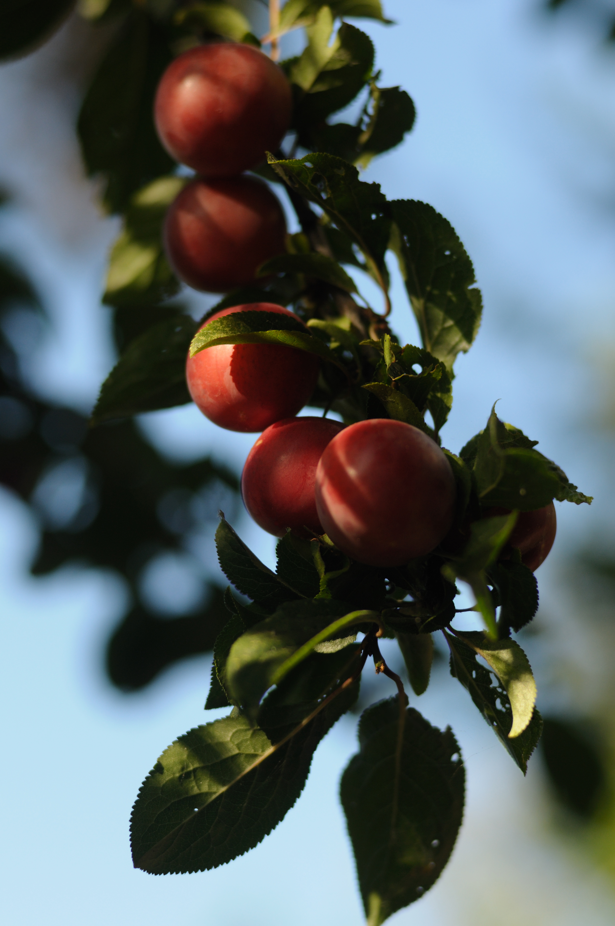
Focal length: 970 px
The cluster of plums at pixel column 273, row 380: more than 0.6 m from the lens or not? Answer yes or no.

no

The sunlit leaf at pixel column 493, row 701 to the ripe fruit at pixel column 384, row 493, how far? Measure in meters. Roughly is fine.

It comes to 0.06 m.

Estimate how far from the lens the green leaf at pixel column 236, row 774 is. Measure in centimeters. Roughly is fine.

21 cm.

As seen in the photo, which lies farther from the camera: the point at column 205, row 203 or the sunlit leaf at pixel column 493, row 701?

The point at column 205, row 203.

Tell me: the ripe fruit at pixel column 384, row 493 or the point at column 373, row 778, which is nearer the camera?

The ripe fruit at pixel column 384, row 493 is closest.

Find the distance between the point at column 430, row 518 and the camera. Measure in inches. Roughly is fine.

The camera is 7 in from the point at column 430, row 518.

